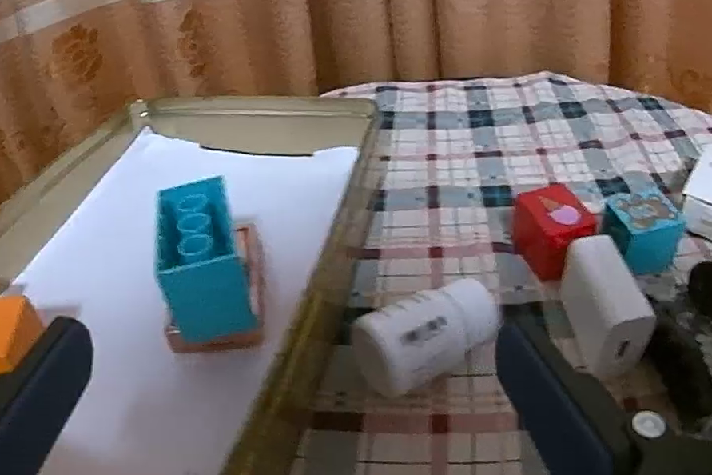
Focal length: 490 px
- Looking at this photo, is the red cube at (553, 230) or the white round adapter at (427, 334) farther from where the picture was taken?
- the red cube
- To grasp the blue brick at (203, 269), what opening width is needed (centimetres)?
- about 3.2 centimetres
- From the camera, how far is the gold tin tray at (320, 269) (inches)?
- about 7.2 inches
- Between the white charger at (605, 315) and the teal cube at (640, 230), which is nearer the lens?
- the white charger
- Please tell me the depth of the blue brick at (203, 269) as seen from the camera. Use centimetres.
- about 17.2 centimetres
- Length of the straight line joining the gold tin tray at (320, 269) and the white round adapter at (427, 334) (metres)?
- about 0.048 metres
